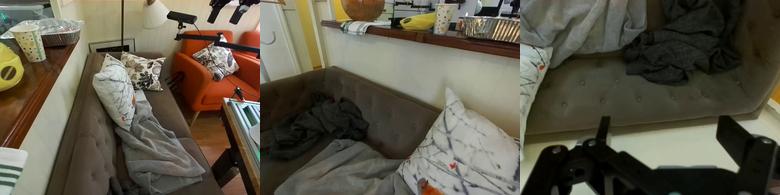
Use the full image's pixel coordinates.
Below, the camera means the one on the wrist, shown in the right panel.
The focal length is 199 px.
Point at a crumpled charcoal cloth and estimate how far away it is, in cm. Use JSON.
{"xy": [683, 52], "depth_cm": 88.3}
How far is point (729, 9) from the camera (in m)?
0.890
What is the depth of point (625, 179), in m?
0.082
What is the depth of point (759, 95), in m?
0.968
